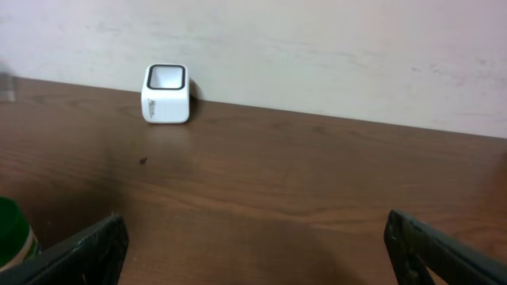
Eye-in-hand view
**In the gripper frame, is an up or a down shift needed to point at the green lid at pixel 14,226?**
down

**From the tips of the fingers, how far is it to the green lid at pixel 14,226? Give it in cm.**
around 20.0 cm

